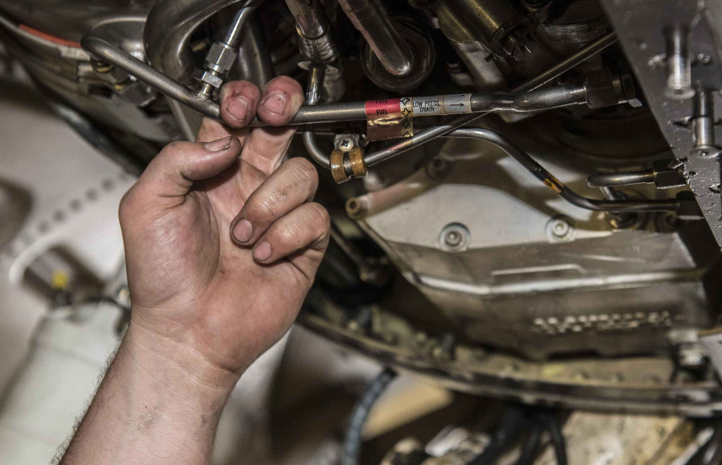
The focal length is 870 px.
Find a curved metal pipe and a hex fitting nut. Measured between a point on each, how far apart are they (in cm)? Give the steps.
Curved metal pipe: pixel (522, 87), depth ~ 78.7 cm
Hex fitting nut: pixel (608, 90), depth ~ 74.6 cm
Offset across the image ~ 6.8 cm
Depth offset = 78.7 - 74.6 = 4.1 cm
Total distance = sqrt(offset across the image**2 + depth offset**2) = sqrt(6.8**2 + 4.1**2) = 7.9 cm
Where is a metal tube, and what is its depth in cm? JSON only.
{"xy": [348, 108], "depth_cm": 79.8}
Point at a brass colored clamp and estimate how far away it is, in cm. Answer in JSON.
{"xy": [347, 159], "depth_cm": 82.0}
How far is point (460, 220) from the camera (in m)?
0.971
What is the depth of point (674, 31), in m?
0.620
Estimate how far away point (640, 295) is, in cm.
96.8
